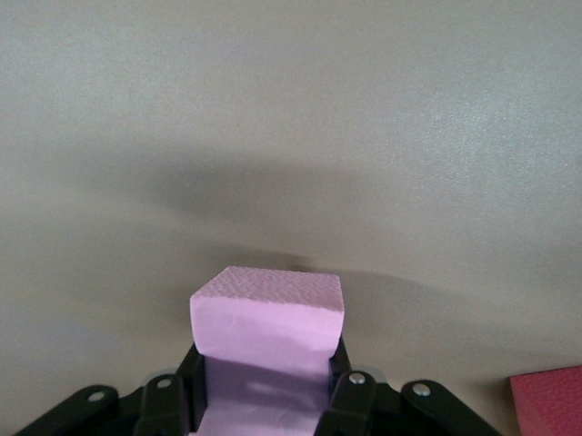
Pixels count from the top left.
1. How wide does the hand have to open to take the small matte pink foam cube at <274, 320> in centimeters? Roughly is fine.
5
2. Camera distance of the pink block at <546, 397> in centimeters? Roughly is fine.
20
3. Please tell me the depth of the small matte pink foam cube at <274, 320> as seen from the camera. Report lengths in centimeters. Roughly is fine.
12
